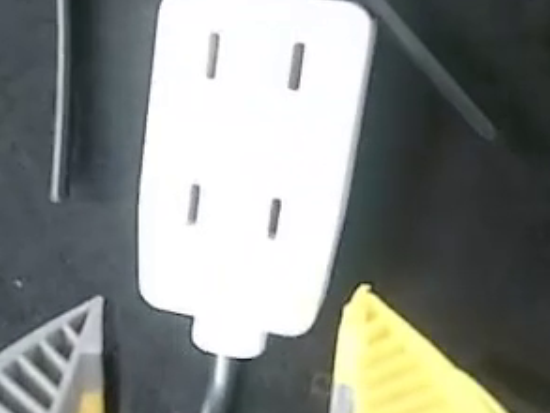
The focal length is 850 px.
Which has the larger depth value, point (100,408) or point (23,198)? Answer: point (23,198)
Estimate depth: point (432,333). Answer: 14.3 centimeters
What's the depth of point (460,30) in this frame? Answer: 13.7 centimeters
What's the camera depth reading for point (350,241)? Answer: 14.3 centimeters
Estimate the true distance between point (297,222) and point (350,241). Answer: 2.5 centimeters
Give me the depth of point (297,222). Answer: 12.0 centimeters
